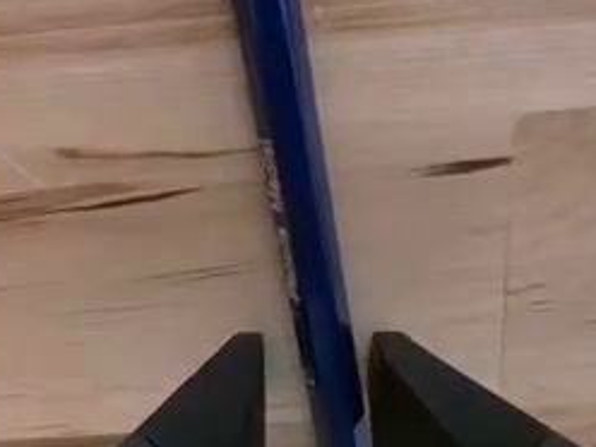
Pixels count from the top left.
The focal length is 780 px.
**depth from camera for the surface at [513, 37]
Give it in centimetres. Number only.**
9.4

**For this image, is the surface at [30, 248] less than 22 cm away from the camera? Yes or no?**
Yes

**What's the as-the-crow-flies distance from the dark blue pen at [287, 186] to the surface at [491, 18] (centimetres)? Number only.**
3.1

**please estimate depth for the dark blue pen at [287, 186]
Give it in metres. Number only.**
0.097

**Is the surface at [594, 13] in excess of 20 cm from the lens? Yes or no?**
No

